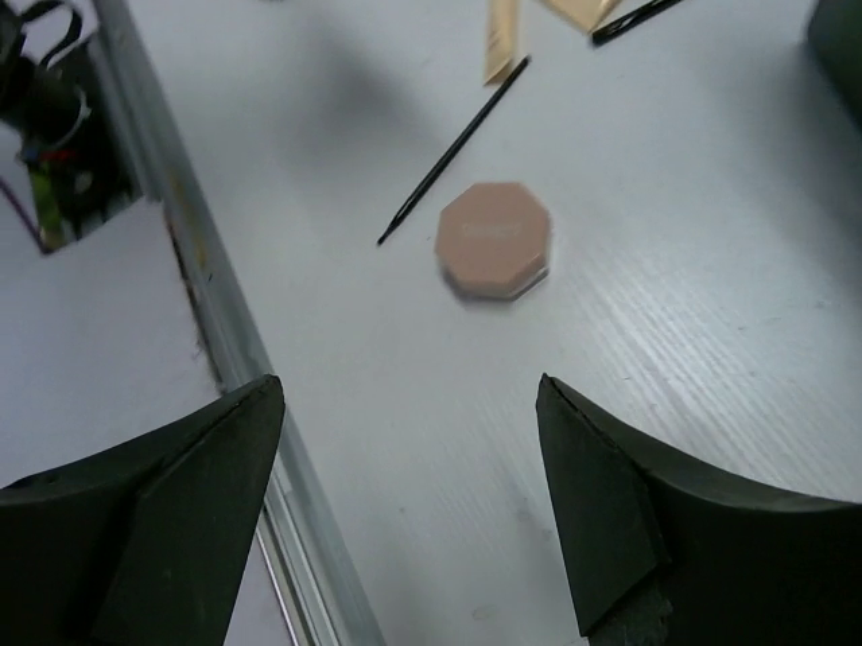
Would a 7 inches advance of the TCP along its approach vector fall short of the thin black pencil seen at x=472, y=128? (Y/N) Answer: Y
Follow the gripper's pointing line: does it get within 2 inches of the thin black pencil seen at x=472, y=128? (Y/N) Answer: N
